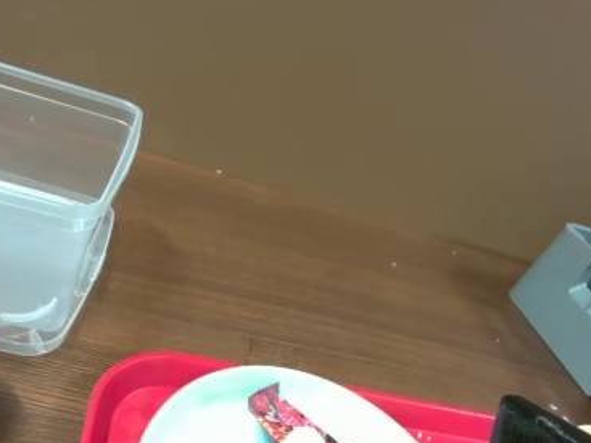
1. Is the plate at column 203, row 438 farther from the gripper's fingertips than 40 cm, taking the shortest straight path? Reply YES or NO.
NO
2. Please indicate whether the robot's gripper is to the left or right of the tray at column 142, row 380 in the image.
Right
